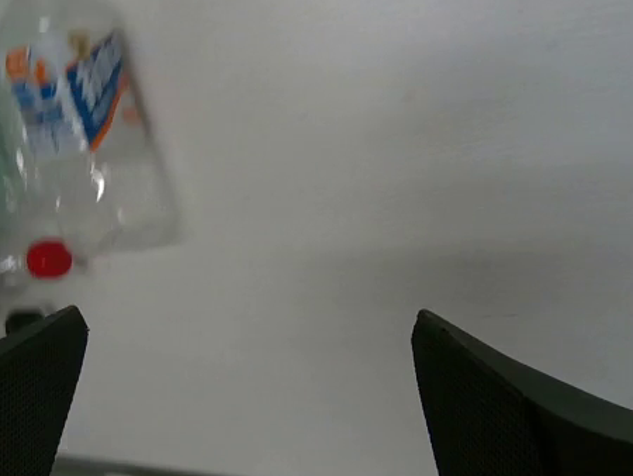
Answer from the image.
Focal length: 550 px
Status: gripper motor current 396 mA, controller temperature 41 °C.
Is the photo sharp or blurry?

Blurry

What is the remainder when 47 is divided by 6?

5

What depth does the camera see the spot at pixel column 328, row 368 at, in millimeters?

~406 mm

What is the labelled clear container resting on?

It is resting on a plain pale grey surface.

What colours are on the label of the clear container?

Blue, white and orange

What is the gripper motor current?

396 mA

